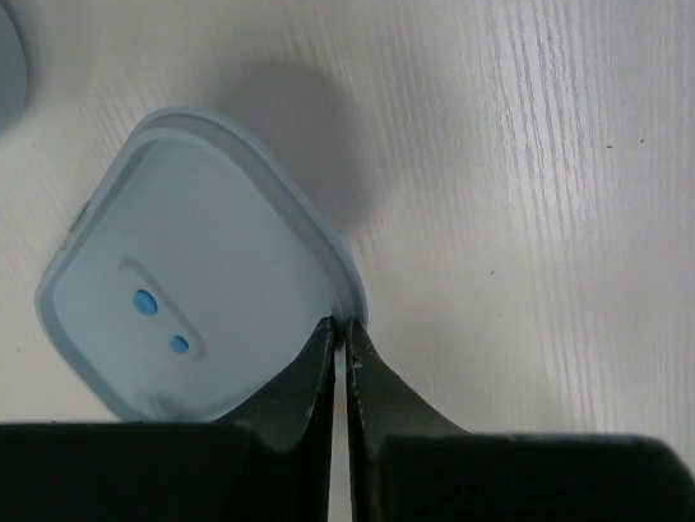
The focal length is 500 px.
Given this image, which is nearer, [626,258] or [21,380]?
[626,258]

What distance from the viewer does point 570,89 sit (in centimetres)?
17.7

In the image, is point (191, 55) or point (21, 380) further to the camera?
point (21, 380)

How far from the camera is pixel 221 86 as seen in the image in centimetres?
19.0

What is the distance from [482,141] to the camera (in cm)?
19.0

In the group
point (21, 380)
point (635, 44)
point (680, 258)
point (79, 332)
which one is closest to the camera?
point (635, 44)

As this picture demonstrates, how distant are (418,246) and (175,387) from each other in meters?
0.126

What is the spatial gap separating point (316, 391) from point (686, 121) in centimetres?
17.2

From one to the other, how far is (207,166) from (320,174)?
0.052 metres

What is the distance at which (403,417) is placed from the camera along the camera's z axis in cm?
7.7

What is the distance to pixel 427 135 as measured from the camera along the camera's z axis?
0.191 meters

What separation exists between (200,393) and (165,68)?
135mm

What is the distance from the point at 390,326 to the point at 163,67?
146 millimetres

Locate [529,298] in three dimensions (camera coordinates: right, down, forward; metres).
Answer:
(0.081, 0.016, 0.220)

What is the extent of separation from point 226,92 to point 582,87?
0.132m

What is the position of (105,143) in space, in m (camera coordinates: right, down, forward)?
(-0.101, -0.049, 0.207)

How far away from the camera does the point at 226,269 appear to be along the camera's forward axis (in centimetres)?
17.8

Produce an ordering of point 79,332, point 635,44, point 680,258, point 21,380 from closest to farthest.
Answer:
point 635,44
point 680,258
point 79,332
point 21,380

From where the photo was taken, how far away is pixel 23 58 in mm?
187

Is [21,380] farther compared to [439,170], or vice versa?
[21,380]

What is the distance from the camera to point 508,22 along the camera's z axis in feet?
0.556

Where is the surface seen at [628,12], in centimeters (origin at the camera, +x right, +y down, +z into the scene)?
(9.4, -8.3, 16.3)

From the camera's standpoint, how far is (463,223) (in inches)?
8.15
